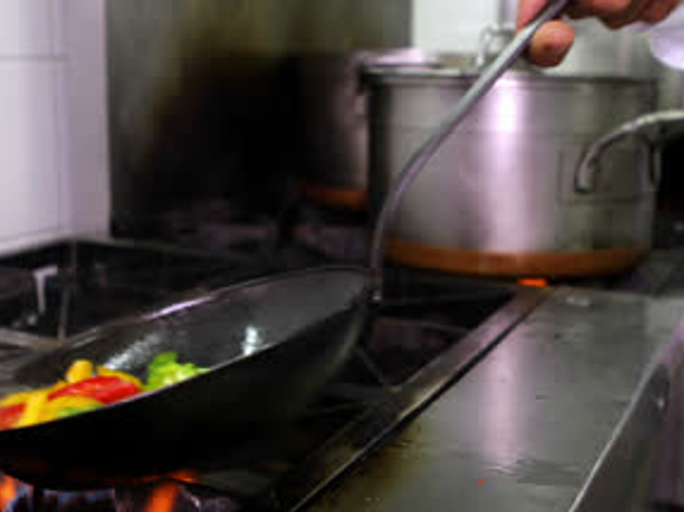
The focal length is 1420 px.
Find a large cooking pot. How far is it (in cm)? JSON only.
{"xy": [520, 171], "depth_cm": 167.0}
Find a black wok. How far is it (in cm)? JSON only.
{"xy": [199, 410], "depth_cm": 104.0}
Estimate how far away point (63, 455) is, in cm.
99.7
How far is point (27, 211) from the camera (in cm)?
189.4
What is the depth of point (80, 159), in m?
1.944
